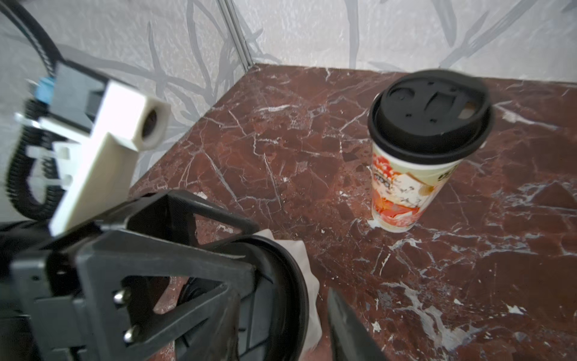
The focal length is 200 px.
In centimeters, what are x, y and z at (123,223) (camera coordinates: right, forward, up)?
(-9.3, 11.9, -2.3)

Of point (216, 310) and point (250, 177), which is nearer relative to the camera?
point (216, 310)

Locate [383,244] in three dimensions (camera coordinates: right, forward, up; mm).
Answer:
(145, 288, -83)

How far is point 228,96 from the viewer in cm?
64.7

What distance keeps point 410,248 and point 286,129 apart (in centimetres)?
33.0

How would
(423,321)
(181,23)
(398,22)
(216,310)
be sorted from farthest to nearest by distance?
(181,23), (398,22), (423,321), (216,310)

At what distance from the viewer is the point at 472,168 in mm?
312

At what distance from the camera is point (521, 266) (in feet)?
0.770

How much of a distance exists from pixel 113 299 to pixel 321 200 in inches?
11.72

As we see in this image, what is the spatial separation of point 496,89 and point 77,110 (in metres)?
0.592

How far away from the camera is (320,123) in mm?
459

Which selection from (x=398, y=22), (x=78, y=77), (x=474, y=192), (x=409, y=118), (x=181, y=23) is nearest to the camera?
(x=78, y=77)

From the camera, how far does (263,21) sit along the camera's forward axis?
613 millimetres

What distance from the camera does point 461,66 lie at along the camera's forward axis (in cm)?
43.3

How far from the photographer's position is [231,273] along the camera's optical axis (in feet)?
0.372

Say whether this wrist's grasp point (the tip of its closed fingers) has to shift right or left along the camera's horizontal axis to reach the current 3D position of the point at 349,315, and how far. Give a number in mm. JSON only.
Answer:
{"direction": "right", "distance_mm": 24}

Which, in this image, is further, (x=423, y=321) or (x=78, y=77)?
(x=423, y=321)

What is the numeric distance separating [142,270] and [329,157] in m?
0.352

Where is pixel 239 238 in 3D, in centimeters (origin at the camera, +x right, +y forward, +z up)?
(-3.2, 15.3, -4.0)

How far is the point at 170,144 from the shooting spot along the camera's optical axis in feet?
2.060

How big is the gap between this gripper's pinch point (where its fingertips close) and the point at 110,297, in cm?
8.2

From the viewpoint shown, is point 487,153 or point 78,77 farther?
point 487,153

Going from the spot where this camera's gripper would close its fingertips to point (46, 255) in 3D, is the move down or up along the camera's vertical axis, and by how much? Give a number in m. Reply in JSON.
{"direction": "up", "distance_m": 0.020}

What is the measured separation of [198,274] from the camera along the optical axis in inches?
4.30

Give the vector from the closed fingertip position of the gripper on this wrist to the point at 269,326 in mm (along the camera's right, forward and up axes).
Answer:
(-7, 10, -19)

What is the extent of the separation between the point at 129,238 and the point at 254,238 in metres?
0.073

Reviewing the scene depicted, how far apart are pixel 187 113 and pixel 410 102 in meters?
0.651
